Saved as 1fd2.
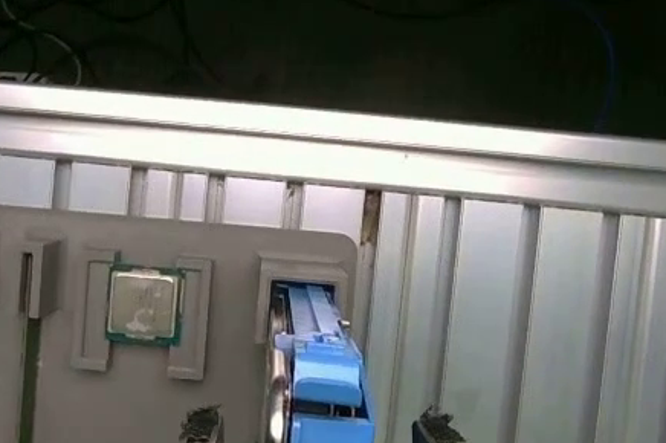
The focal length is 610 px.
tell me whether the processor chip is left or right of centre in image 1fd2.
left
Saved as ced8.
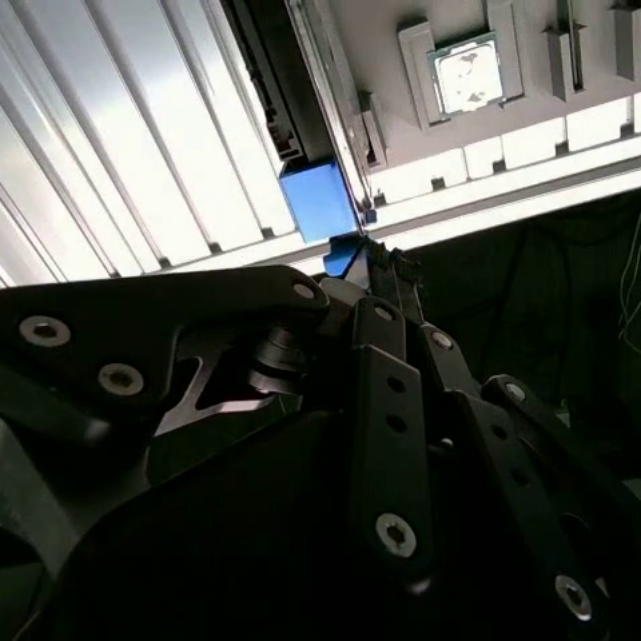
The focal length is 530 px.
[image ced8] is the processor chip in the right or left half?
right
